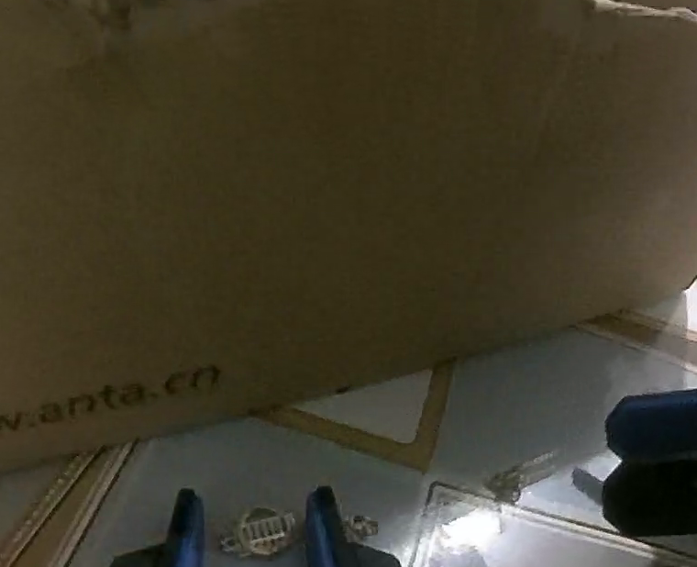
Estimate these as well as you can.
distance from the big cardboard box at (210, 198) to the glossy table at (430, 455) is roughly 92 mm
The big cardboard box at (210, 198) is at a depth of 88 mm.
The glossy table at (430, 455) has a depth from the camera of 143 mm.
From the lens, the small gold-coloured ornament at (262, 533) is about 120 mm away.
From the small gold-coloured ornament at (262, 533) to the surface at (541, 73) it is 114 mm.
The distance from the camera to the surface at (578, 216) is 135 mm.
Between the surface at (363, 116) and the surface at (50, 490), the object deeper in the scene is the surface at (50, 490).
